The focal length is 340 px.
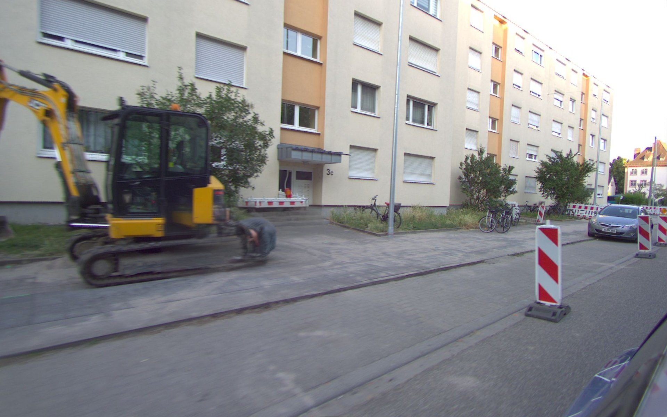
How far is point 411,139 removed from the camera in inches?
672

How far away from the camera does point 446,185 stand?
62.3 ft

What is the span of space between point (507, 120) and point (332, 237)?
23060mm

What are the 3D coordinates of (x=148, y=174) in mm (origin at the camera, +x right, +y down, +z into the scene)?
(-2854, -449, 5449)

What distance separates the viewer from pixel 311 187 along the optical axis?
14626mm

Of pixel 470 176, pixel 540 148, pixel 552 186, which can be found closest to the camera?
pixel 470 176

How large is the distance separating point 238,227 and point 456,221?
1176cm

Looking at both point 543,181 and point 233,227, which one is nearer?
point 233,227

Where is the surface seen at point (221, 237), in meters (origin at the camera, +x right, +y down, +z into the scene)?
(-1.90, 0.57, 6.08)

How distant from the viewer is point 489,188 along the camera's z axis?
75.9 ft

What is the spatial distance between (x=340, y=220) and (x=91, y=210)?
30.3 ft

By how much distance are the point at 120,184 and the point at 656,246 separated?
17.0 metres

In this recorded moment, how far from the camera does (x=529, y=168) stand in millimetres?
30083

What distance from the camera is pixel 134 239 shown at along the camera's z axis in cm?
554

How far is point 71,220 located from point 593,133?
4897 cm

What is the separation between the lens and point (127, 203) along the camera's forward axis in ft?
19.1

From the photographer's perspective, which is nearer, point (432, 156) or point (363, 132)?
point (363, 132)

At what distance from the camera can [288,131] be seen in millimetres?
13408

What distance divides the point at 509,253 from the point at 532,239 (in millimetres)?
4046

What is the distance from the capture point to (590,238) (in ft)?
46.4

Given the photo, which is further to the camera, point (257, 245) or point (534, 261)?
point (534, 261)

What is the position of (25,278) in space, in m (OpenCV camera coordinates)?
(-4.38, 1.03, 4.98)

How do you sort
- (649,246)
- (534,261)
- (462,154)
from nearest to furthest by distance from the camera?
(534,261) → (649,246) → (462,154)
